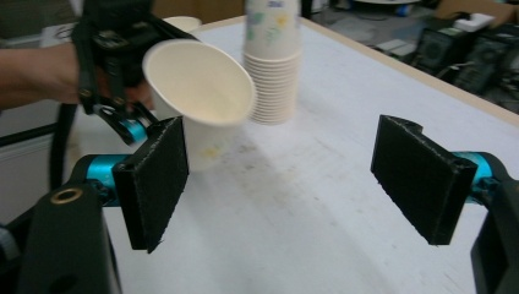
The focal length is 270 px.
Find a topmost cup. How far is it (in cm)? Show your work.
Pixel: (273, 33)
Endpoints: (246, 30), (299, 30)
Apparent size = 299 - 246 = 53 px
Actual size: about 5.9 cm
Distance from the camera = focal length * actual size / apparent size = 270 * 5.9 / 53 = 30.1 cm
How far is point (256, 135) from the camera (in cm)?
35.2
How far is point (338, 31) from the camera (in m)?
2.36
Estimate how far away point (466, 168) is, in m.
0.07
